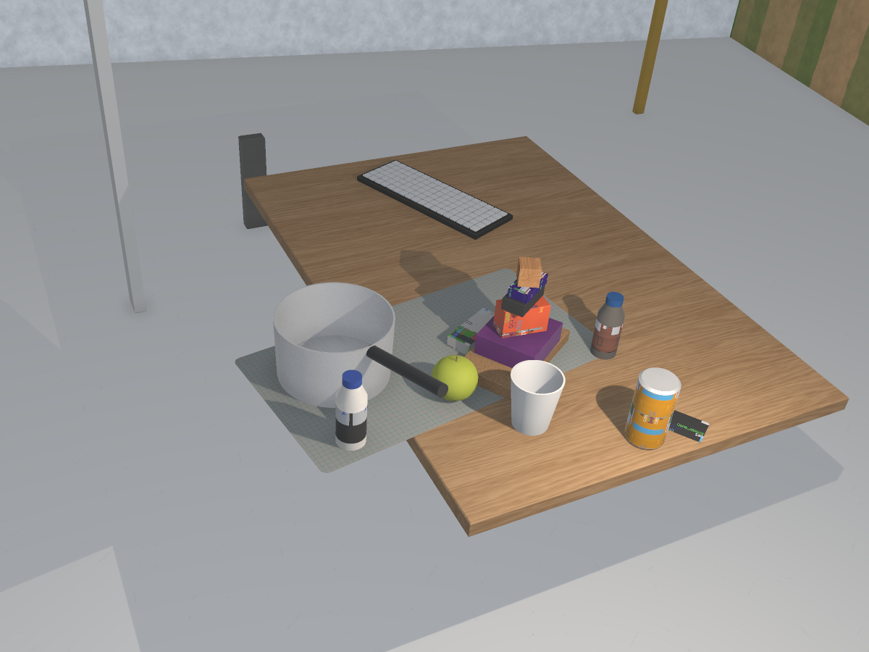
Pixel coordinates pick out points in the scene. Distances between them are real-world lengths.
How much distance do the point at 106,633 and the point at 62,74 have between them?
321.6 cm

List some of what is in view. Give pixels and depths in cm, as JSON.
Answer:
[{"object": "bottle", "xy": [351, 412], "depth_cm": 138.0}, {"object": "can", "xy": [652, 408], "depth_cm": 142.1}]

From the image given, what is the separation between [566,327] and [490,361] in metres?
0.215

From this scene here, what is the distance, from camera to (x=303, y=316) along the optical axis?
160.4cm

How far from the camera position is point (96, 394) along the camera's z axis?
2588mm

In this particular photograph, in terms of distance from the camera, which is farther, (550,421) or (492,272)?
(492,272)

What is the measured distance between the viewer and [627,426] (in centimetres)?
148.2

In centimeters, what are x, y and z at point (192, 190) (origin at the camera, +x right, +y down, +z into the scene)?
(-93.7, -52.3, 356.0)

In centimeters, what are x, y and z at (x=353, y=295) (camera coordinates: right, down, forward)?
(-14.2, -5.4, 160.1)

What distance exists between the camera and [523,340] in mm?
1579

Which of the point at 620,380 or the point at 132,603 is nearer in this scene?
the point at 620,380

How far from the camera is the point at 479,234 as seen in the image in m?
1.964

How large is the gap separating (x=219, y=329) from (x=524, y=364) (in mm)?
1607

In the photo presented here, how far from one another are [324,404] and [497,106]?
3190mm

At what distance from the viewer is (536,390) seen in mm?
1507

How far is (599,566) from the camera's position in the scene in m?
2.218

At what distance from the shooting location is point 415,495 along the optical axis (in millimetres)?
2364

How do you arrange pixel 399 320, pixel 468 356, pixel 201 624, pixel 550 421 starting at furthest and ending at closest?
1. pixel 201 624
2. pixel 399 320
3. pixel 468 356
4. pixel 550 421
